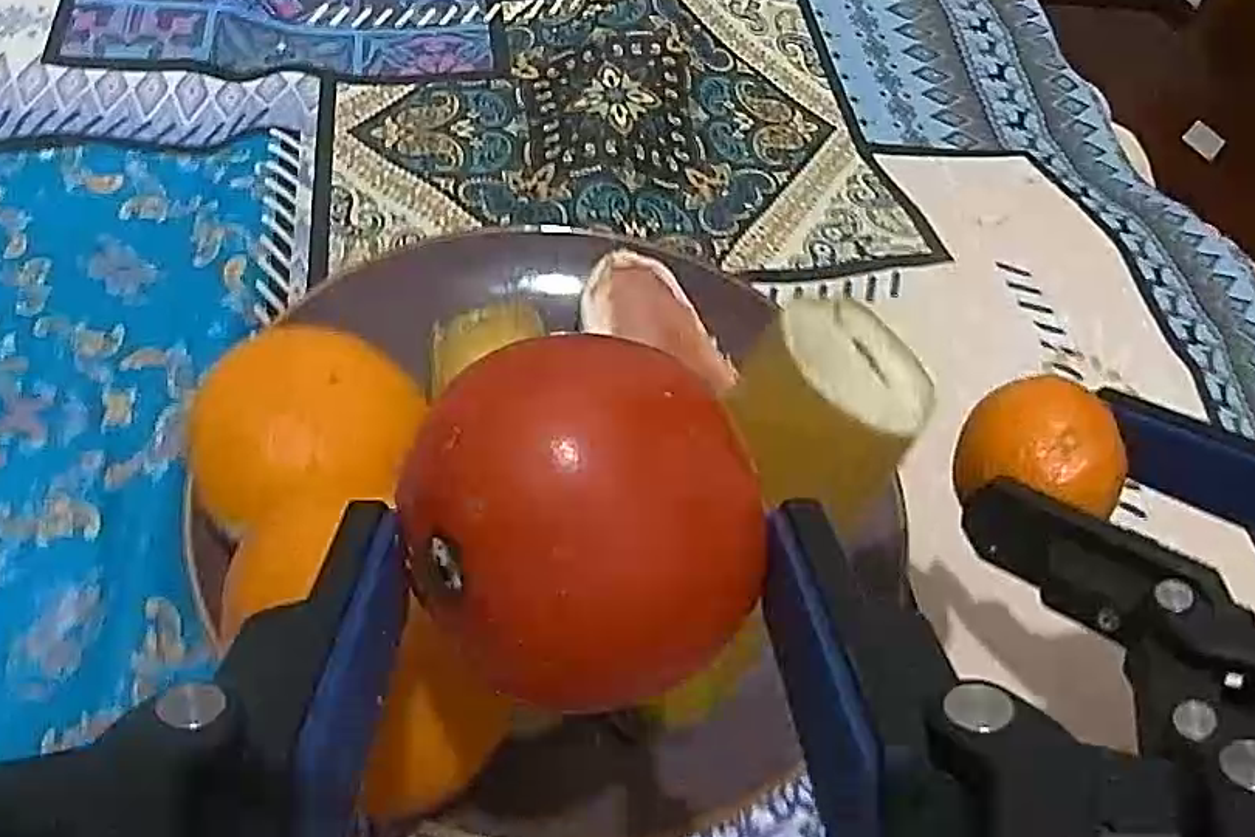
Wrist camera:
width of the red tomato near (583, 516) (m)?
0.042 m

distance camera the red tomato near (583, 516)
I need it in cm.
10.0 cm

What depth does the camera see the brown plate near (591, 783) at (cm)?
19.7 cm

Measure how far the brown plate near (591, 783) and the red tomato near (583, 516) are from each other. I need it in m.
0.132 m

